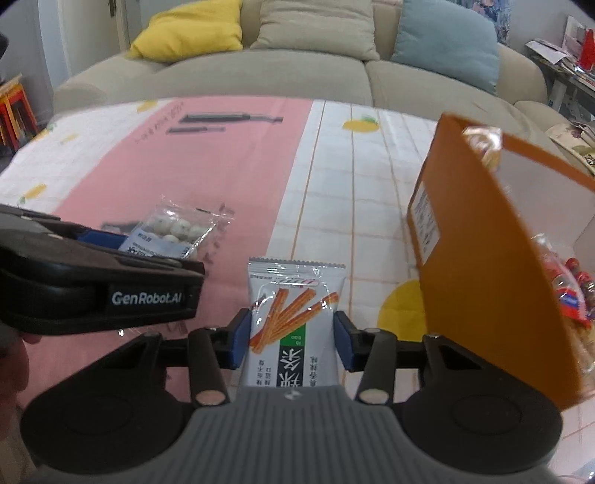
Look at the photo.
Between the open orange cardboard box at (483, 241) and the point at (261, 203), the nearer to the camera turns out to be the open orange cardboard box at (483, 241).
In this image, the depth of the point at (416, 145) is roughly 14.5 inches.
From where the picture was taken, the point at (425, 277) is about 7.8 inches away.
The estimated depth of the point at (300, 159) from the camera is 12.5 inches.
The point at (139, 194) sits 10.7 inches from the camera.
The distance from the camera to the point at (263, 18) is 30.0 inches.
